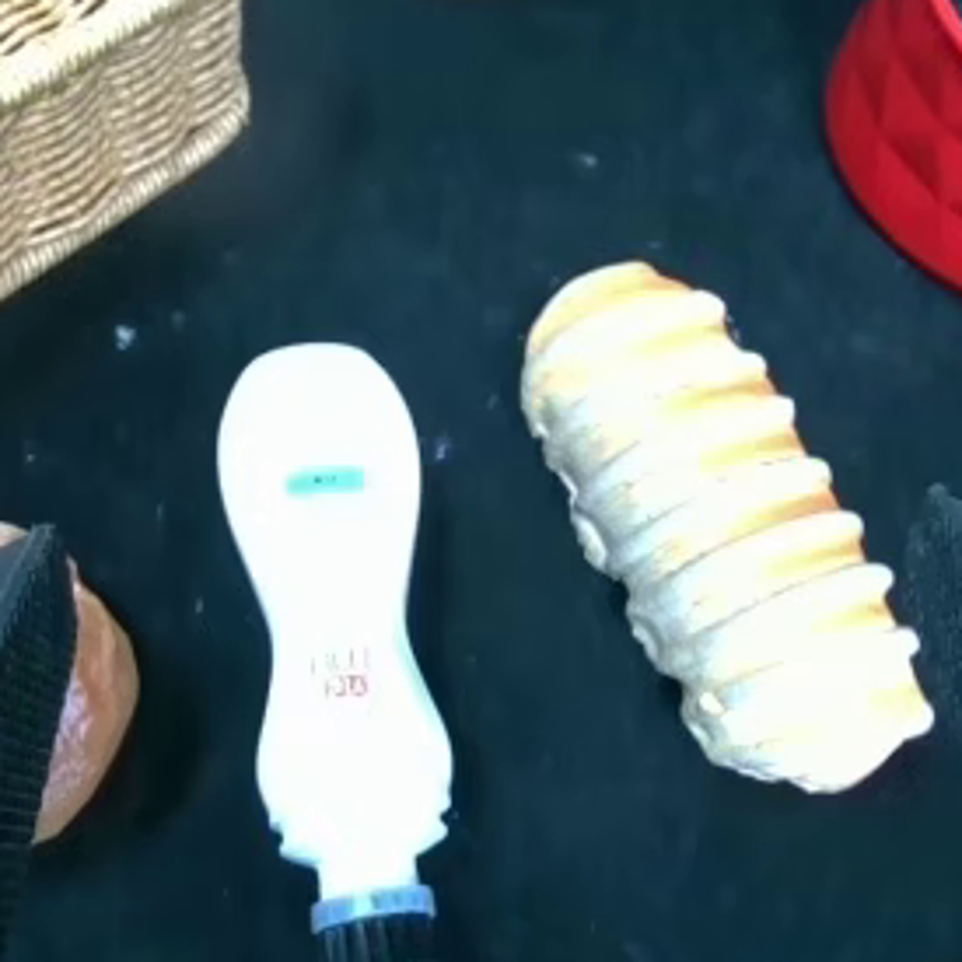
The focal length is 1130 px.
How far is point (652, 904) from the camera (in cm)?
26.7
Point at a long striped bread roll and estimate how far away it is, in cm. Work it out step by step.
Pixel: (718, 526)
Opposite edges: (574, 280), (860, 777)
Span in pixels = √((860 - 574)² + (777 - 280)²) = 573 px
Actual span ≈ 14.5 cm
Distance = focal length × actual span / span in pixels = 1130 × 14.5 / 573 = 28.6 cm
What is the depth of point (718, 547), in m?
0.269
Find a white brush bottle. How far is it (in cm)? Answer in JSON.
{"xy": [316, 432], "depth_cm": 26.7}
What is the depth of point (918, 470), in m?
0.326
